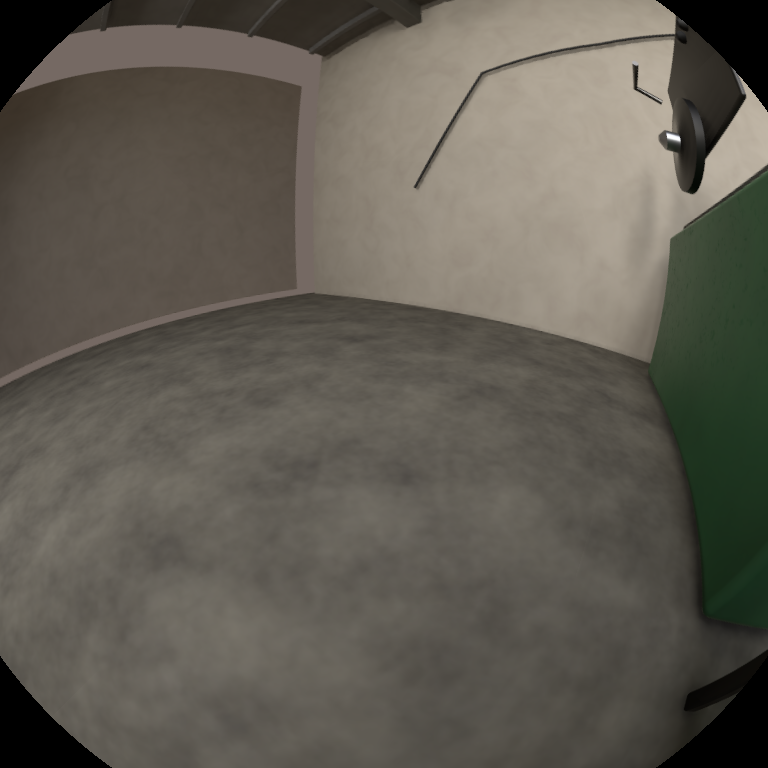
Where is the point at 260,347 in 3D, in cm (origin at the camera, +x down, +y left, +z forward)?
(-27.6, 93.5, 199.8)

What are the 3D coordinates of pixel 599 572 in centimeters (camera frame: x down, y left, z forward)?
(46.3, -52.9, 44.2)

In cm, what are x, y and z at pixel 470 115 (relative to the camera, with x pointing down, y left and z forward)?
(-315.0, -101.5, 215.2)

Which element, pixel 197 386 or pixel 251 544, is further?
pixel 197 386

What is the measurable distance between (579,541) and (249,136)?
7.210m

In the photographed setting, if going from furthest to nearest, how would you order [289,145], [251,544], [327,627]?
[289,145] → [251,544] → [327,627]

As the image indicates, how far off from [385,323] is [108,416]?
2.367 meters

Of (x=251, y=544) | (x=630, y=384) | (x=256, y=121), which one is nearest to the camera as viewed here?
(x=251, y=544)

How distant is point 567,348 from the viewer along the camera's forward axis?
2150 millimetres

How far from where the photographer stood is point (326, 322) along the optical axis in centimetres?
272.3

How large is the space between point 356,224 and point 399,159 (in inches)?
48.48

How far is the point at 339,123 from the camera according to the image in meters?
3.316

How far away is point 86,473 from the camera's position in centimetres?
63.3

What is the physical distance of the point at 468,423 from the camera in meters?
1.094

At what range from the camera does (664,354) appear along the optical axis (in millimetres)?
1272

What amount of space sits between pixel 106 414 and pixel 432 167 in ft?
13.007

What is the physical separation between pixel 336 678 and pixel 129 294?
5.756 metres

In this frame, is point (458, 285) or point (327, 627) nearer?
point (327, 627)

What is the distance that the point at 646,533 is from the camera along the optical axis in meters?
0.494

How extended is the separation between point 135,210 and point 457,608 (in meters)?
6.164

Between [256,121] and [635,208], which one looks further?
[256,121]

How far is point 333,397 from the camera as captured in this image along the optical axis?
1.287 m

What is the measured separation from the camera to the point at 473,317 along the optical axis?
3.111 meters
